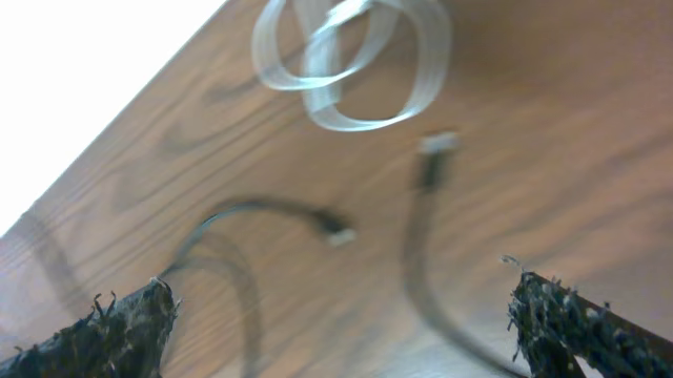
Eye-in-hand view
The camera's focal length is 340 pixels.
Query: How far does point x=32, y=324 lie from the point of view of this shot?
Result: 0.426 meters.
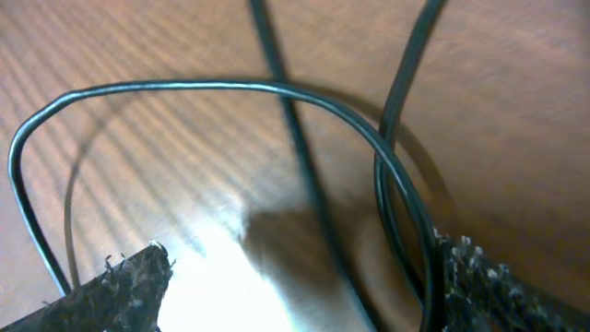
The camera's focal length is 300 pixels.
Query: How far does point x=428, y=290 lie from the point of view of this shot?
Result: 0.094 meters.
